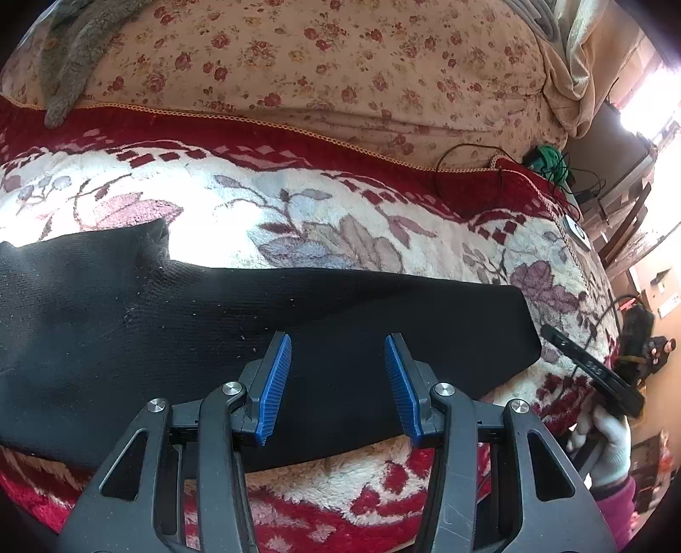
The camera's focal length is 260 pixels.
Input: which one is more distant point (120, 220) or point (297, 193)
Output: Point (297, 193)
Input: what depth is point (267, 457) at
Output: ~4.2 in
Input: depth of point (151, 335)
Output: ~4.2 in
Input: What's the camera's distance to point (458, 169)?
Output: ~17.9 in
